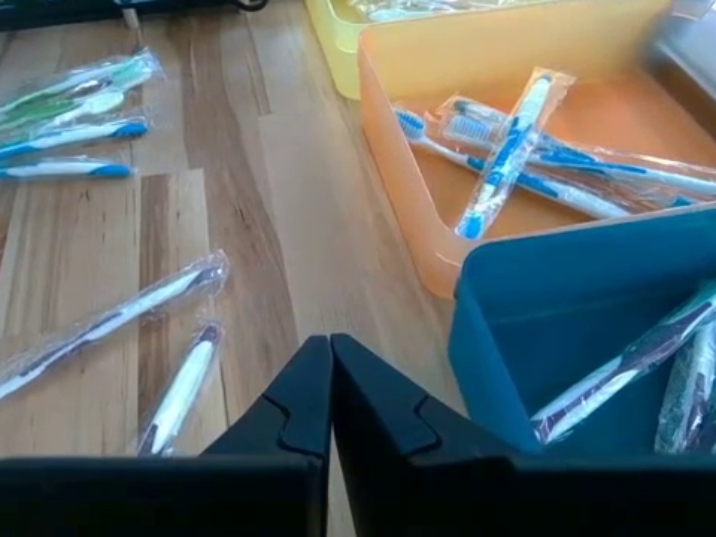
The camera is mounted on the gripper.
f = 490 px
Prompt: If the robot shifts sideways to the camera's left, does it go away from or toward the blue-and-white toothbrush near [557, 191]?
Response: Away from

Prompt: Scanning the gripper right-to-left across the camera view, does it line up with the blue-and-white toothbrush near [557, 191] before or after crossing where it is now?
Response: Before

